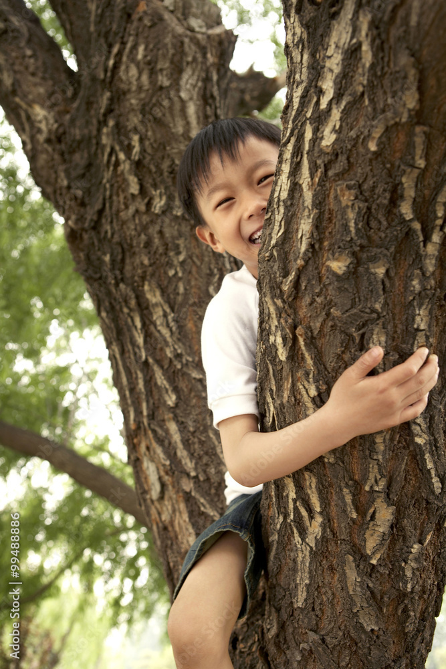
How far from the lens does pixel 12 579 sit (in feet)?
12.8

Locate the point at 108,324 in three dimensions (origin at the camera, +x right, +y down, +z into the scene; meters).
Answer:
(-0.45, -0.04, 2.02)

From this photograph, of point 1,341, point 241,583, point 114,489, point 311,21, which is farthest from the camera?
point 1,341

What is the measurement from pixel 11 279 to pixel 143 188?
10.2 ft

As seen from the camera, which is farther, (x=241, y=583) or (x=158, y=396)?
(x=158, y=396)

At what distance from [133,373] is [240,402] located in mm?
899

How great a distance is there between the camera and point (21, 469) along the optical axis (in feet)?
14.8

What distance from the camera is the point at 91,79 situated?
7.04 feet

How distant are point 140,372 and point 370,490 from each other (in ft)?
3.84

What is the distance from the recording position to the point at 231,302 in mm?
1383

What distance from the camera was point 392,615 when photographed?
1.03m

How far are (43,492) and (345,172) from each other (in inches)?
188

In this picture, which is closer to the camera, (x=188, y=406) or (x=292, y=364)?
(x=292, y=364)

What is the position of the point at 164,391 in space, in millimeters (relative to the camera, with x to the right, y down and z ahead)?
(-222, 213, 1919)

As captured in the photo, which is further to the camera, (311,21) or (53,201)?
(53,201)

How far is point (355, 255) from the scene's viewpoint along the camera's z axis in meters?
0.85

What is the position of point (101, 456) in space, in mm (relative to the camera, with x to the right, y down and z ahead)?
(-1463, 1476, 6152)

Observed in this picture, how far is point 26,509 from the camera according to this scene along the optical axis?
466 centimetres

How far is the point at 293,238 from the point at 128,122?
1394 mm

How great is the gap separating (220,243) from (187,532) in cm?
105

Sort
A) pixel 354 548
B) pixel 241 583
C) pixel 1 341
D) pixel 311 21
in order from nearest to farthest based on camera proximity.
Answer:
pixel 311 21 → pixel 354 548 → pixel 241 583 → pixel 1 341

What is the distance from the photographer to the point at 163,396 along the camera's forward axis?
192cm

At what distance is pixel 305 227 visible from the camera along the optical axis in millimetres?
884
